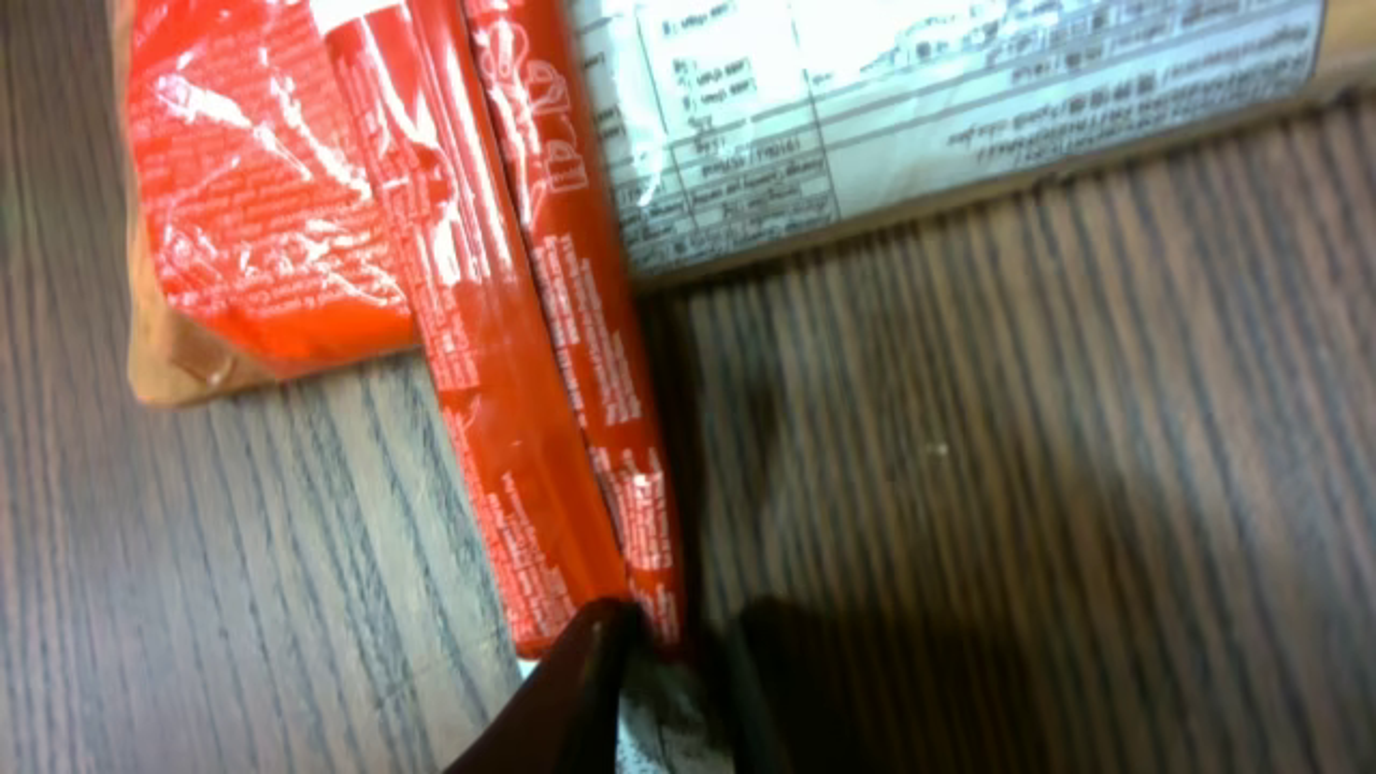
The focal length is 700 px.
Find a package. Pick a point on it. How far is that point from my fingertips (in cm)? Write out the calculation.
Where the fingertips would meet: at (680, 640), depth: about 9.5 cm
Package: at (532, 433), depth: about 8.6 cm
Ahead = object depth - fingertip depth = 8.6 - 9.5 = -0.9 cm
Right of the fingertips: about -1.8 cm
Down from the fingertips: about -2.9 cm
Total distance = sqrt(ahead^2 + right^2 + down^2) = sqrt((-0.9)^2 + (-1.8)^2 + (-2.9)^2) = 3.5 cm
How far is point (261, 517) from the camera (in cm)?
12.7
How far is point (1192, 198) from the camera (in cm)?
8.8
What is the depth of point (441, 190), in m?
0.080
